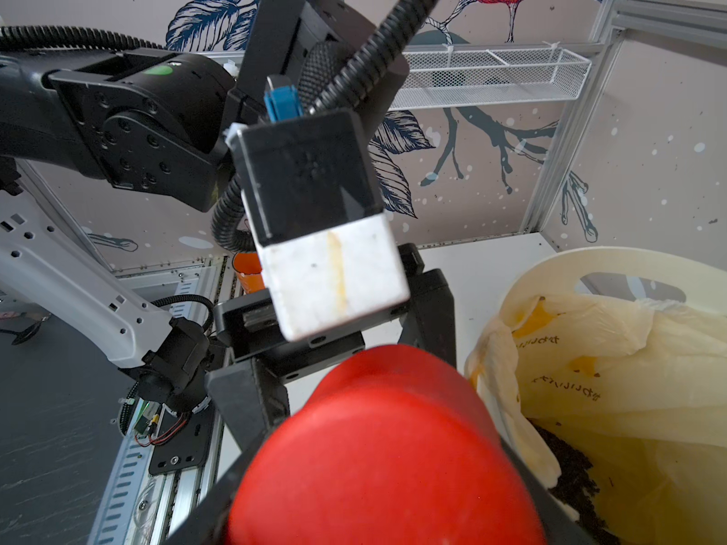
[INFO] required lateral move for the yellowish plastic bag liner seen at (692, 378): right
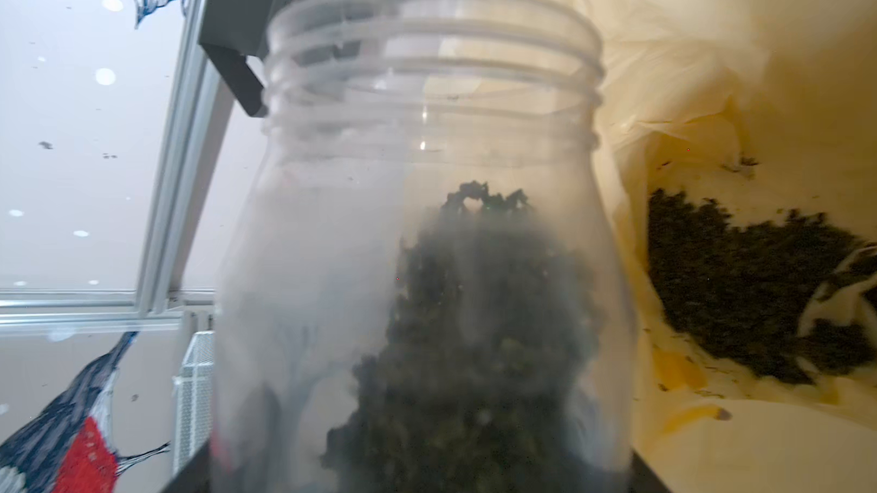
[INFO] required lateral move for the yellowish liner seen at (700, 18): right
